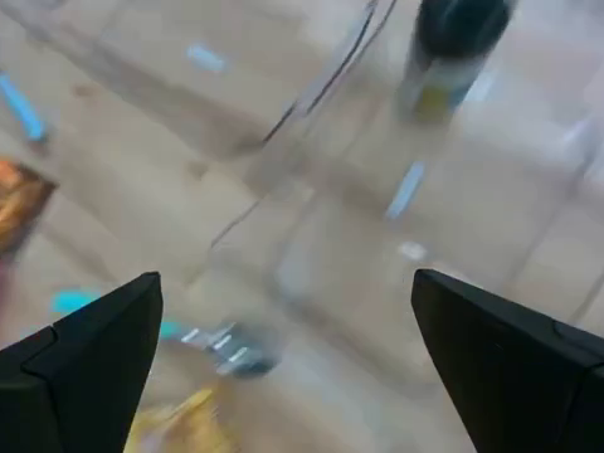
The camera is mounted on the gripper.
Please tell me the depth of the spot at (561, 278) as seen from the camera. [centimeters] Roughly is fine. Close to 29 cm.
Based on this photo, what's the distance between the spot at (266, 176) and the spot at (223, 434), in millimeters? Roughly 192 mm.
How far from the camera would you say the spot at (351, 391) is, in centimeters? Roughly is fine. The depth is 30 cm.
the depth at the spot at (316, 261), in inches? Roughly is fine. Estimated at 12 in.
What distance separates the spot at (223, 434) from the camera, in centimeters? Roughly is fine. Maybe 28 cm.
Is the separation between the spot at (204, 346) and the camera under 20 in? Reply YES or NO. YES
